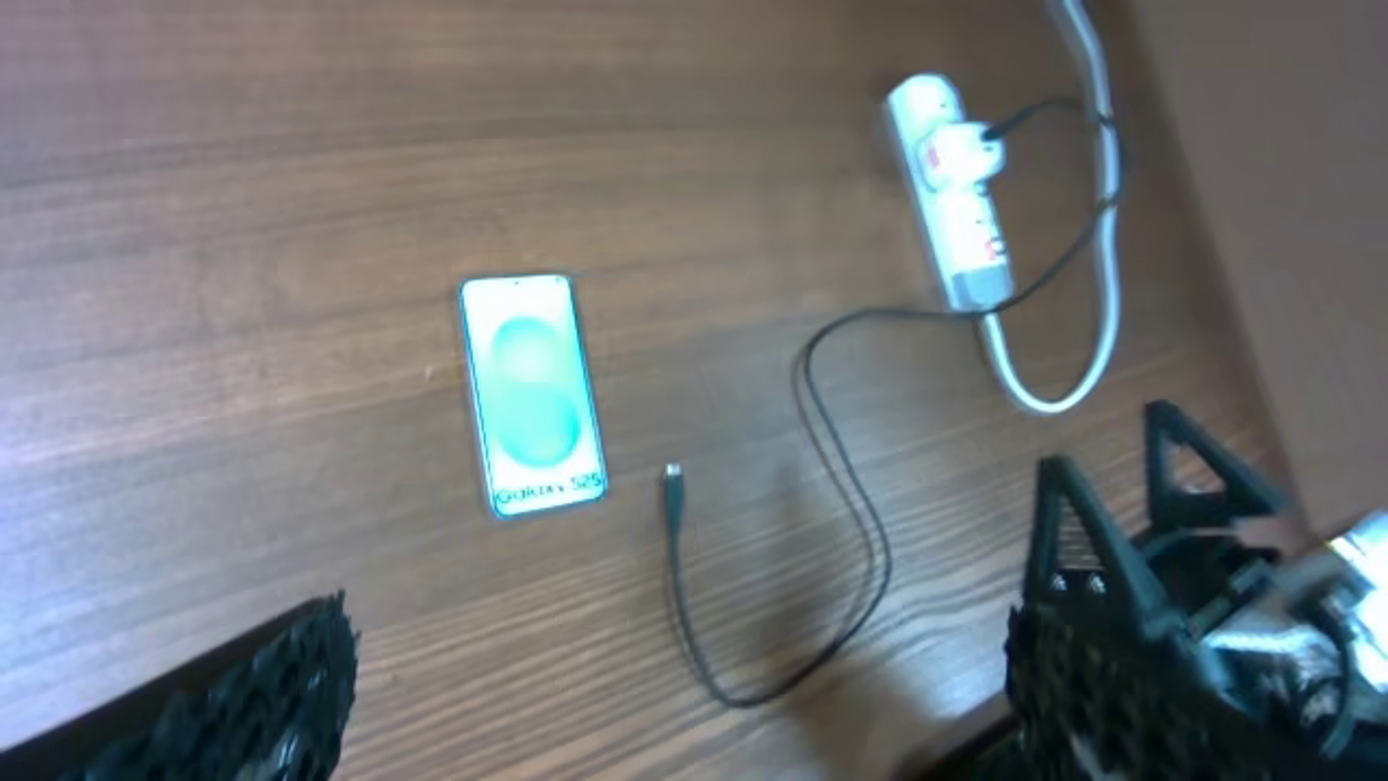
the phone at [517, 311], width
Report lengths in cm. Round it. Just the number.
7
Please tell me how long the phone at [517, 311] is. Report lengths in cm. Round it. Just the number.
14
How much distance separates the camera from the phone at [517, 311], in cm? Round it. Just the number.
44
